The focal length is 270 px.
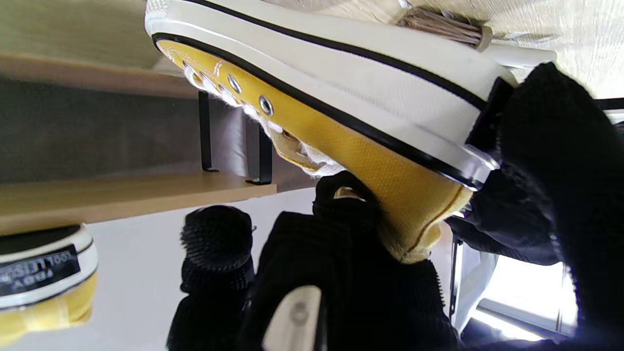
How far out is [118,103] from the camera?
0.39m

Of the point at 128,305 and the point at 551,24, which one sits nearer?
the point at 551,24

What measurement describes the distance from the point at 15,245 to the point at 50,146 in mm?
255

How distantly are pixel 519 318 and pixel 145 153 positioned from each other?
3.08 metres

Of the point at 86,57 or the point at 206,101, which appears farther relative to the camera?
the point at 206,101

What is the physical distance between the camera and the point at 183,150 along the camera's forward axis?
18.03 inches

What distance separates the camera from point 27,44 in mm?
259

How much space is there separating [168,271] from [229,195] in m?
0.25

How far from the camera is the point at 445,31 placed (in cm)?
22.8

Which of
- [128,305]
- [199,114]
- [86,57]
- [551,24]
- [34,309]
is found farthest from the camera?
[199,114]

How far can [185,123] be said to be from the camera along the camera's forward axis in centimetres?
46.1

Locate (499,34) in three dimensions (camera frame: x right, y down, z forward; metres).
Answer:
(0.174, -0.134, 0.254)

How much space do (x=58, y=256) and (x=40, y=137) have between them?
0.27 meters

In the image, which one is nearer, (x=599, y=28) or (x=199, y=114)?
(x=599, y=28)

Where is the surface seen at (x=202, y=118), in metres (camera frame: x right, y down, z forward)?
(-0.189, -0.089, 0.433)

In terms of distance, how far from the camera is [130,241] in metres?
0.40

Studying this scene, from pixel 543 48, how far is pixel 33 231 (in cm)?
49.3

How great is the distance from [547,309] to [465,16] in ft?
9.56

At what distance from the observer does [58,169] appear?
0.35 meters

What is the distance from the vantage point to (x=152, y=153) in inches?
16.86

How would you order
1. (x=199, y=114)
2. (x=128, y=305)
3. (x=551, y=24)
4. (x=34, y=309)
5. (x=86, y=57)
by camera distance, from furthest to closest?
(x=199, y=114), (x=128, y=305), (x=86, y=57), (x=551, y=24), (x=34, y=309)

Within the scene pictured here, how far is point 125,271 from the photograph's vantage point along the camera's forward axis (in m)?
0.39

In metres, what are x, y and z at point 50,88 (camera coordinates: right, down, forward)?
(-0.347, -0.109, 0.339)
